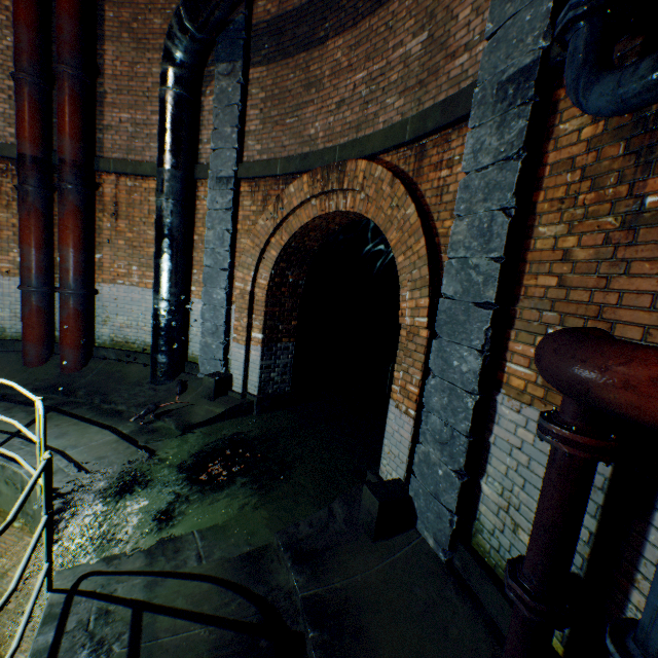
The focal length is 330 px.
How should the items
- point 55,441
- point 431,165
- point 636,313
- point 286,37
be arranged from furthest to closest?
point 286,37, point 55,441, point 431,165, point 636,313

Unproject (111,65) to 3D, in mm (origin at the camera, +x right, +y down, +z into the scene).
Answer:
(-4611, -5592, 6977)

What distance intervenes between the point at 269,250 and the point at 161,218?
91.9 inches

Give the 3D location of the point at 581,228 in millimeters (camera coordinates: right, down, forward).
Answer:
(1714, -681, 2234)

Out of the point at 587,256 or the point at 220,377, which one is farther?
the point at 220,377

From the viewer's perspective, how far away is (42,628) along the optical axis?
2566mm

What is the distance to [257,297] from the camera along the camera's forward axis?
21.8 ft

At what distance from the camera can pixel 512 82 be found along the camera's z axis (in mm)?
2631

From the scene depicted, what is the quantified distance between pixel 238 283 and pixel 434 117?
4467 mm

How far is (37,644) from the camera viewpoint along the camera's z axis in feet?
8.09

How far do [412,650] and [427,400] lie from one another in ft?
6.48

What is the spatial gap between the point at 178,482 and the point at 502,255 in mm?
4998

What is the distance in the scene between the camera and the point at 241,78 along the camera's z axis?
20.1ft

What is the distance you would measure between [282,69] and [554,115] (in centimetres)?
520

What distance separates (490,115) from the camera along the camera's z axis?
2.82 metres

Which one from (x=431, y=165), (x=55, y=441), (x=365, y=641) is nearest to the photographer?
(x=365, y=641)

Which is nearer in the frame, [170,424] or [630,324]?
[630,324]

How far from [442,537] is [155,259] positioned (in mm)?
6818

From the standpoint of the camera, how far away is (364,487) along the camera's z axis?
12.0 ft

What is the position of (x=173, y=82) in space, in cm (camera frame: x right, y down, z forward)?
(-294, -465, 621)

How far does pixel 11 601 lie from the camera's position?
5.18 metres

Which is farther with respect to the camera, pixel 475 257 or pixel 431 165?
pixel 431 165

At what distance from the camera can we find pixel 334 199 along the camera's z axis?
5.25m
